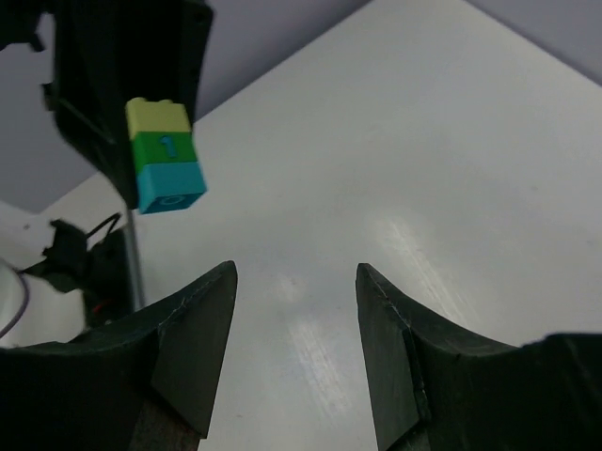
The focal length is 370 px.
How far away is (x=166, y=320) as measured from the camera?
8.6 cm

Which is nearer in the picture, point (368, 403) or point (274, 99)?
point (368, 403)

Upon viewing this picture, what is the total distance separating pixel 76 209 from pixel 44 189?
0.294 ft

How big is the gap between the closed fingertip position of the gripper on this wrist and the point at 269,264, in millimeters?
385

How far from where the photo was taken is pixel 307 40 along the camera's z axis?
0.77m

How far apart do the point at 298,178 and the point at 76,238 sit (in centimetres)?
34.7

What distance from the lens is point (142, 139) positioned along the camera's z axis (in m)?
0.20

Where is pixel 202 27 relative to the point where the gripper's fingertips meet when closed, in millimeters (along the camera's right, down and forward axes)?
(-59, -138, 74)

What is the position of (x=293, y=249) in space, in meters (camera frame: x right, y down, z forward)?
(-0.022, 0.037, 0.524)

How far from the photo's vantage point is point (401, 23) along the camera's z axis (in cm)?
64.0

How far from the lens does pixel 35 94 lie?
2.152 feet

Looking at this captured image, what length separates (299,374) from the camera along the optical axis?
1.444ft

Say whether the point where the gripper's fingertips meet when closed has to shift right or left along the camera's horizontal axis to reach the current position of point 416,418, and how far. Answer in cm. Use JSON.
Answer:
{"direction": "right", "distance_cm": 2.4}

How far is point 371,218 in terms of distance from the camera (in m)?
0.49

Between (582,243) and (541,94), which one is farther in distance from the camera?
(541,94)

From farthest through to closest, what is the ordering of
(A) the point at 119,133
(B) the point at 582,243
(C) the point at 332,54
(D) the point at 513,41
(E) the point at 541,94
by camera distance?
(C) the point at 332,54 → (D) the point at 513,41 → (E) the point at 541,94 → (B) the point at 582,243 → (A) the point at 119,133

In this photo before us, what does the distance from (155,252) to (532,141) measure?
59.2cm

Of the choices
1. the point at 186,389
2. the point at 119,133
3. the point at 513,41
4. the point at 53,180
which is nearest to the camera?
the point at 186,389

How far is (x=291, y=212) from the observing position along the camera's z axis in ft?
1.82

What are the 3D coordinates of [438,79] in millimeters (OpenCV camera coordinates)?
(196, -217, 554)

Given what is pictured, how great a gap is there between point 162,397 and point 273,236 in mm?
473

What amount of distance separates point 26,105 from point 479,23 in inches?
31.03

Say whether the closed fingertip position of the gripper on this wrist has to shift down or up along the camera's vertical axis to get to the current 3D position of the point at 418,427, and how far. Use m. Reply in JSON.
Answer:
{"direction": "down", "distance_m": 0.019}

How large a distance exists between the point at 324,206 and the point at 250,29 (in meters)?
0.42

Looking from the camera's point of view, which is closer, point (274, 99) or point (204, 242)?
point (204, 242)

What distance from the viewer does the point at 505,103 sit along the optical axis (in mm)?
491

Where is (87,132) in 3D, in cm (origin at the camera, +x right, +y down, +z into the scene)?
(-13.4, -5.5, 22.2)
